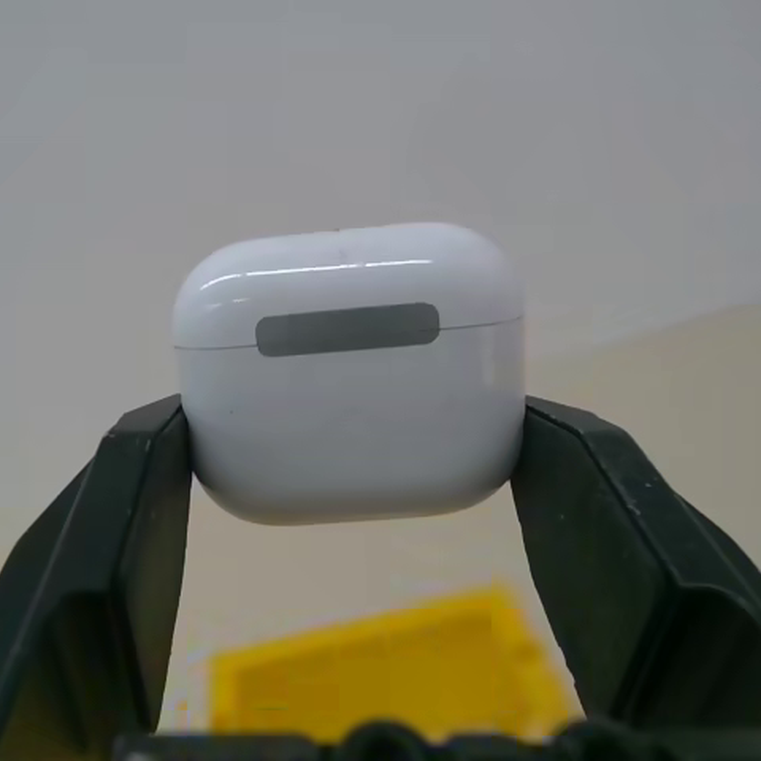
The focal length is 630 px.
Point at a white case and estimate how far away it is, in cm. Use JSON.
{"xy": [354, 357], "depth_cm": 8.5}
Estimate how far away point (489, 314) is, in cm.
8.3
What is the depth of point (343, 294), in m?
0.083
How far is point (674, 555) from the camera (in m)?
0.061
